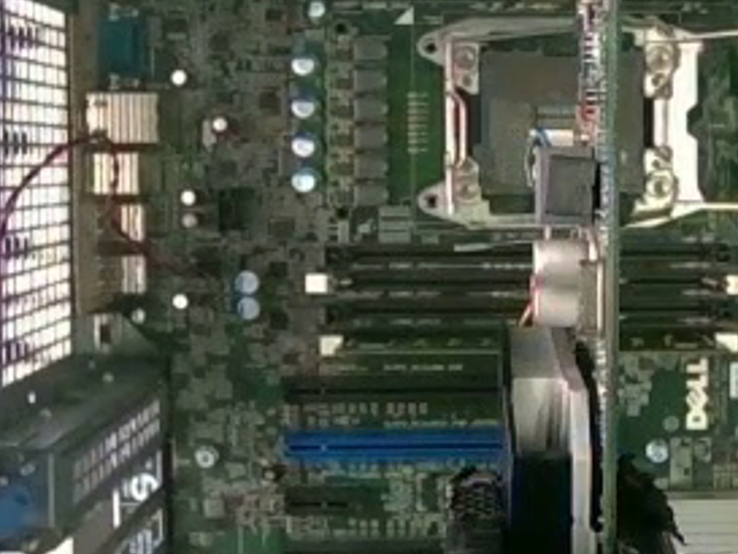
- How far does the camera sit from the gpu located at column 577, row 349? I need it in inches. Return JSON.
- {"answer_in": 6.0}
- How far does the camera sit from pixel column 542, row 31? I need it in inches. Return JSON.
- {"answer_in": 14.6}
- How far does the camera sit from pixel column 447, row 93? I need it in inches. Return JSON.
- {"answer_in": 14.8}
